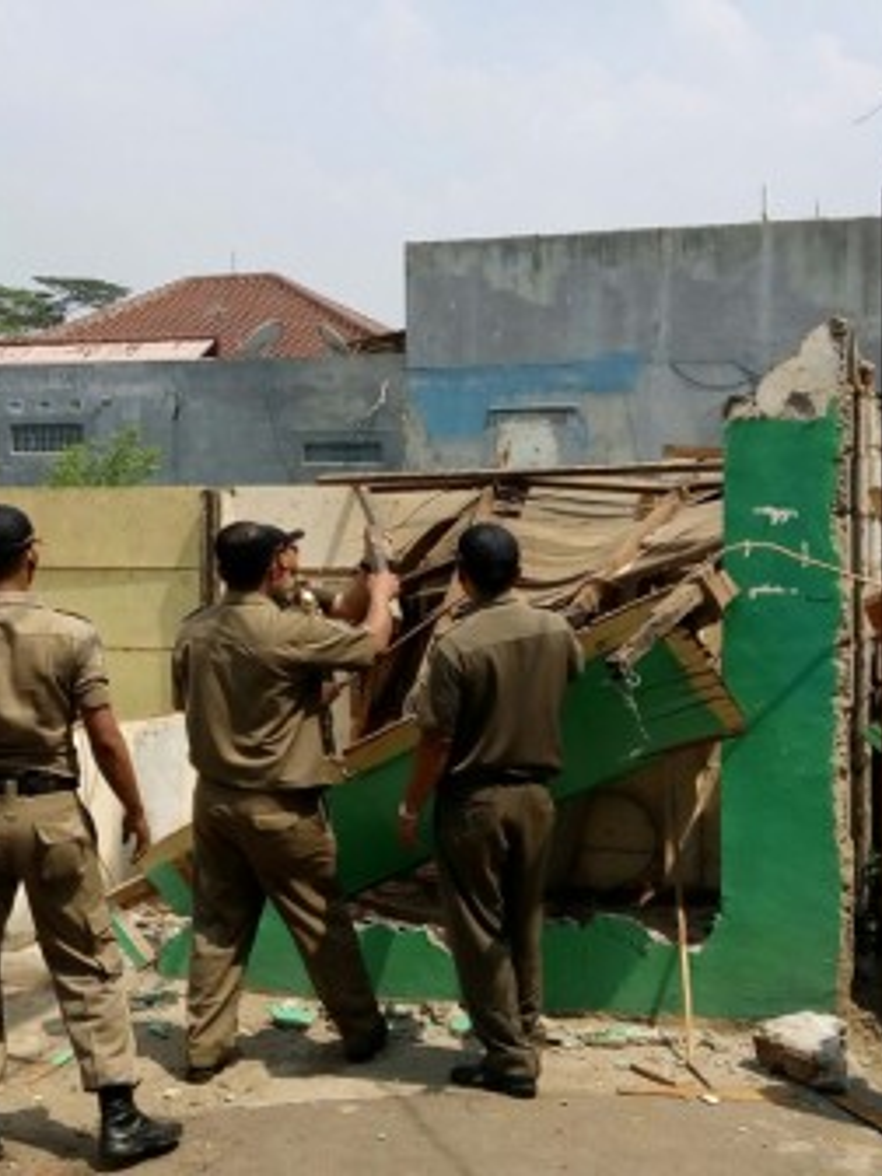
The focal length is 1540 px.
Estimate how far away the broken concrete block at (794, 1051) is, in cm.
496.9
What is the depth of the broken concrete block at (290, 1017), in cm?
554.7
